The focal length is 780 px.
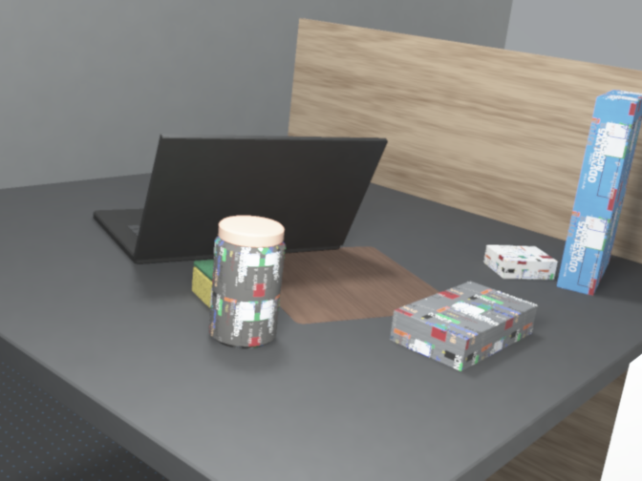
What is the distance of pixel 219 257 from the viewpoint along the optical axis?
2.664 ft

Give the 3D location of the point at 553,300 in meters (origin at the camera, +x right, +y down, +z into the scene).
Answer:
(0.326, 0.084, 1.084)

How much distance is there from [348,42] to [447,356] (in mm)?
976

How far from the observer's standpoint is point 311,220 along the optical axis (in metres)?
1.125

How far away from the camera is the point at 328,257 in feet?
3.793

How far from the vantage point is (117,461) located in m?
1.910

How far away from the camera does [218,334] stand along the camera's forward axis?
83.1 centimetres

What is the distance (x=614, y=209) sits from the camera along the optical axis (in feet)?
3.685

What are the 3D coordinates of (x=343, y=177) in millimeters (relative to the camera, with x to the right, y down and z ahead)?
(31, -88, 1088)

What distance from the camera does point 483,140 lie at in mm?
1472

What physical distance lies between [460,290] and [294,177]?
0.269 m

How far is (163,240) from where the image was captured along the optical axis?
103.2cm

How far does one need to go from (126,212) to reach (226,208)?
0.829 ft

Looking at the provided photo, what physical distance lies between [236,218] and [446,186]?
0.783m

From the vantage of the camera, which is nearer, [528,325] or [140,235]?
[528,325]

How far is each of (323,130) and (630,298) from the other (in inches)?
32.37

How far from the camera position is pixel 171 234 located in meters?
1.029

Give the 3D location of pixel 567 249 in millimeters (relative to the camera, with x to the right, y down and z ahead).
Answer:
(358, 13, 1121)

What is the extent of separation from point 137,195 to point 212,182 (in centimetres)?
41.2
